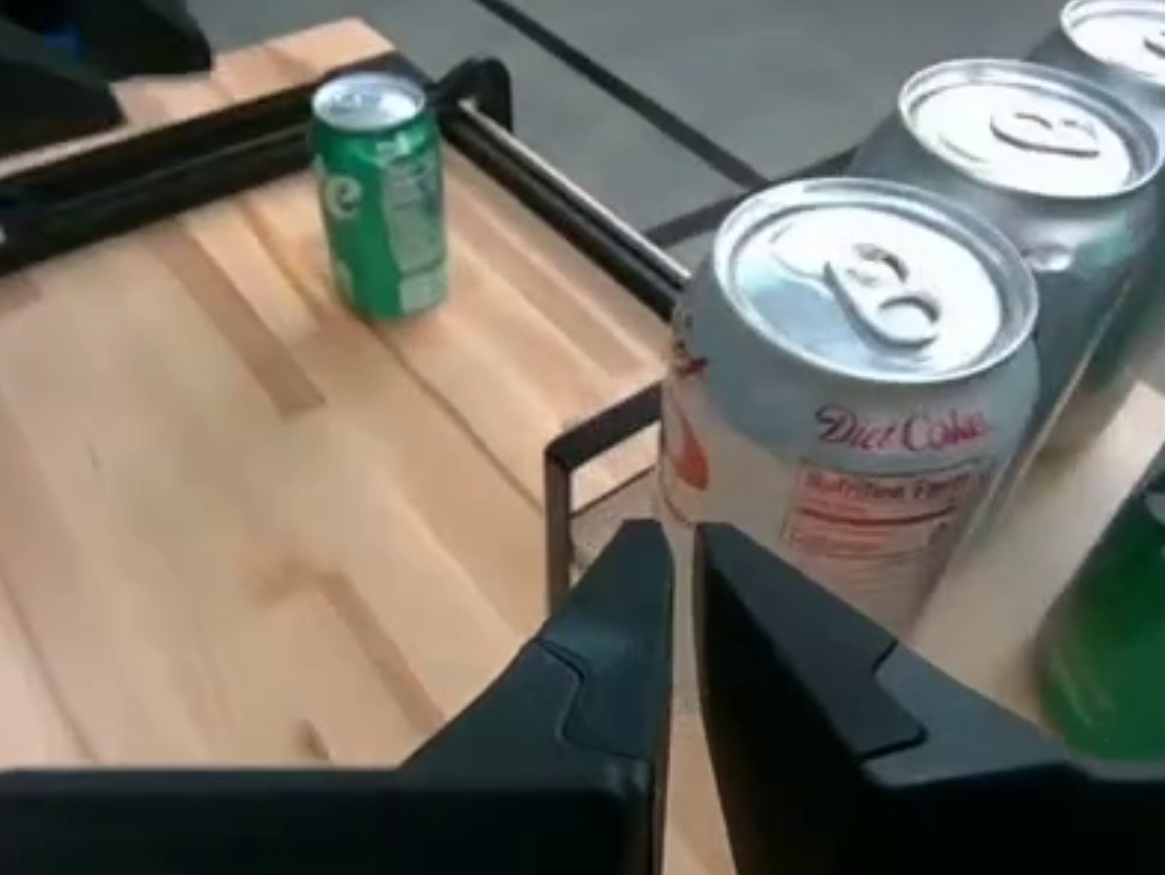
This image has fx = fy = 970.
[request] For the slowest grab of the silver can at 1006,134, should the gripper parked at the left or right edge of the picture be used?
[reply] left
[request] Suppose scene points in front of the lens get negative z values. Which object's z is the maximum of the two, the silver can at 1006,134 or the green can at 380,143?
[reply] the silver can
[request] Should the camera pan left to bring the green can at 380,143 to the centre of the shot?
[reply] yes
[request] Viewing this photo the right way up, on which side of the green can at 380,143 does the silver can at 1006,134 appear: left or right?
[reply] right
